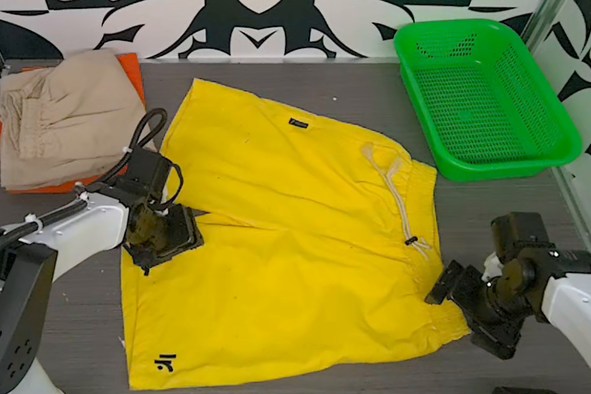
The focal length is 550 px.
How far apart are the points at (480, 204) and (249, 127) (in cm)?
45.4
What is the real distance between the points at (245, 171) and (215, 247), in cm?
16.6
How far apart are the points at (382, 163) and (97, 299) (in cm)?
56.3
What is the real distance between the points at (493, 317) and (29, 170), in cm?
77.7
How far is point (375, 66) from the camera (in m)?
1.255
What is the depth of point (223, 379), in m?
0.799
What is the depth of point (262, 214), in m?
0.983
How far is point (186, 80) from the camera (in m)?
1.210
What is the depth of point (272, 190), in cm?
102.4
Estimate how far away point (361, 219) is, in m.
0.980
